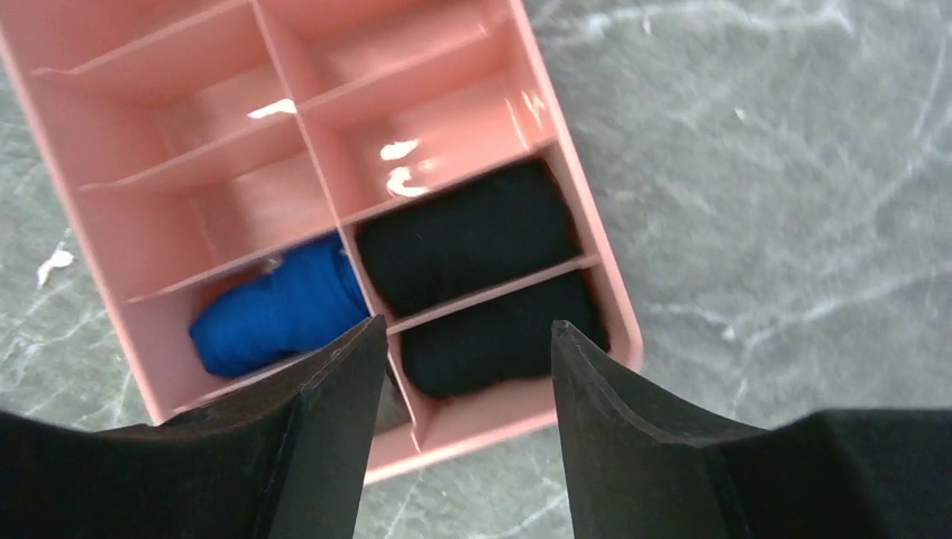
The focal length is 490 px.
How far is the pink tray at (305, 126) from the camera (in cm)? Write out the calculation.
Real size ≈ 23.4 cm
Opposite edges: (95, 277), (559, 109)
Apparent size = √((559 − 95)² + (277 − 109)²) = 493 px
Distance from the camera = focal length × real size ÷ apparent size = 490 × 23.4 ÷ 493 = 23.3 cm
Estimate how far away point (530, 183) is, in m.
0.245
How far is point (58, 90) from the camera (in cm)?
24.5
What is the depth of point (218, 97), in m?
0.309
